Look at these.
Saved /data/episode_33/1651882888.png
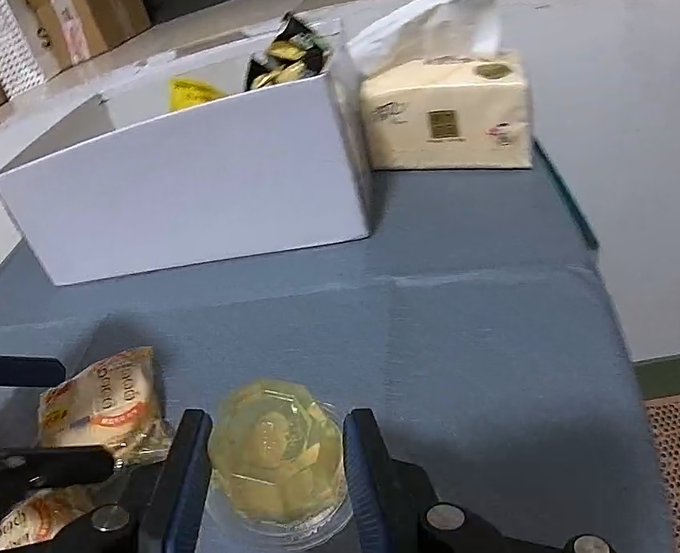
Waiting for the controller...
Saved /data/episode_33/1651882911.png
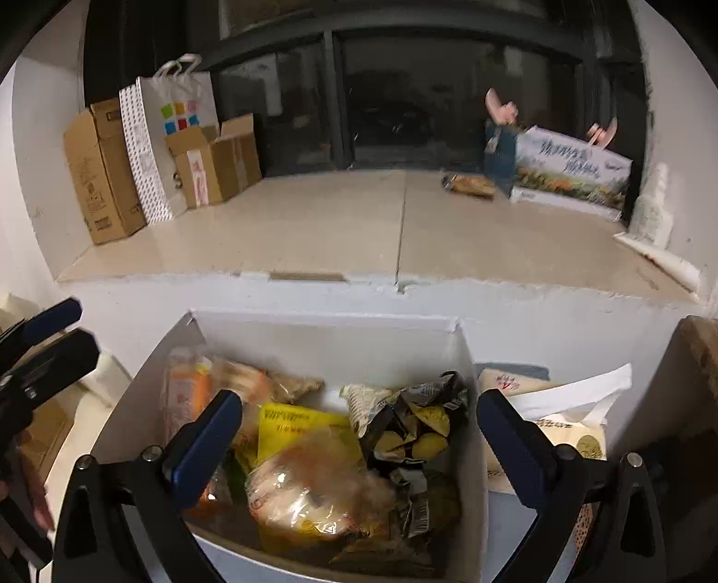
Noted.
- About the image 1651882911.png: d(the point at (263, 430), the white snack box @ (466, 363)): 0.16 m
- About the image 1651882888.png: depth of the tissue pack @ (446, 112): 0.35 m
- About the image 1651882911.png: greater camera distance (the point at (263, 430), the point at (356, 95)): The point at (356, 95)
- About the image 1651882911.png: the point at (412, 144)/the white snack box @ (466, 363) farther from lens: The point at (412, 144)
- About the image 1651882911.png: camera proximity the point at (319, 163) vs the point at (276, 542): The point at (276, 542)
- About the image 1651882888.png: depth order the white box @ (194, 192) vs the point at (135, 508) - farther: The white box @ (194, 192)
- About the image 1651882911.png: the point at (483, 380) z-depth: 0.22 m
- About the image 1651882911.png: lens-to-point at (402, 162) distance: 0.71 m
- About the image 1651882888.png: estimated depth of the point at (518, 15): 0.44 m
